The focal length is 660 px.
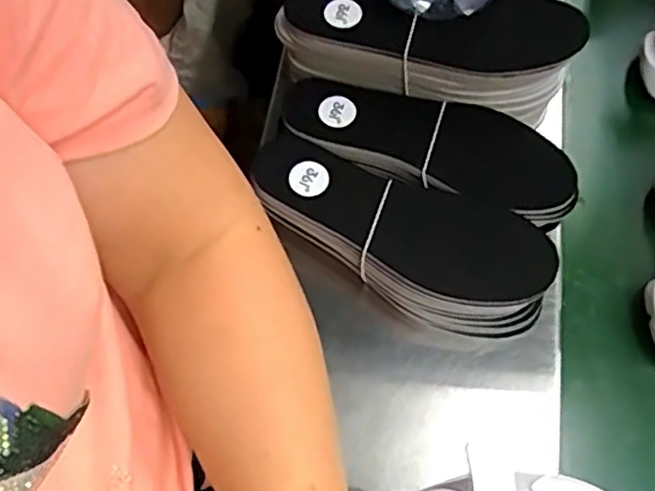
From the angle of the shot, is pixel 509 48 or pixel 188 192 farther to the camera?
pixel 509 48

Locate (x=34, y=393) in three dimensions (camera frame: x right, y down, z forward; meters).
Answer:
(-0.081, 0.041, 0.183)

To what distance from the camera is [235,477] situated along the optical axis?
26.7 centimetres

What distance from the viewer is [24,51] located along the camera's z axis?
7.56 inches

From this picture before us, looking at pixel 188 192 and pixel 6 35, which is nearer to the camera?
pixel 6 35

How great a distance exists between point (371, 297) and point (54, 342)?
0.320 meters

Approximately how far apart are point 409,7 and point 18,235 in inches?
13.93

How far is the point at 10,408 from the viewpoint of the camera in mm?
177

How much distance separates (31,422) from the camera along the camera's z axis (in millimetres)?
184

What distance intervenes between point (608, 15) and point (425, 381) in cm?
39.7

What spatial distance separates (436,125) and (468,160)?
0.038 metres

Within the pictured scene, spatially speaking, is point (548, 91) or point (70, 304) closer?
point (70, 304)

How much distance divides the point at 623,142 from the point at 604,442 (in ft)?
0.874

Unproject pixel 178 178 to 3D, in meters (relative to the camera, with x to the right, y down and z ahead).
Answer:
(-0.058, -0.026, 0.259)

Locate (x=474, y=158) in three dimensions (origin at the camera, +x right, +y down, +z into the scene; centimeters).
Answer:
(10.1, -6.0, 45.8)

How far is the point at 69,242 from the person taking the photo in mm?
193

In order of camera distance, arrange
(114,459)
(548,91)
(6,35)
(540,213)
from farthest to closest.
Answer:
(548,91) → (540,213) → (114,459) → (6,35)

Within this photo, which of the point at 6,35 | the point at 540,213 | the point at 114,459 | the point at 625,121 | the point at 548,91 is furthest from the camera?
the point at 625,121

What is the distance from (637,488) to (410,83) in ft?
1.016

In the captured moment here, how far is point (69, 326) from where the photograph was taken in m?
0.191

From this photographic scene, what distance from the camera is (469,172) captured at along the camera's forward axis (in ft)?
1.483

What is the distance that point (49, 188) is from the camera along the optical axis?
19.4 centimetres

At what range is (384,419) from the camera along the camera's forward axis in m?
0.435
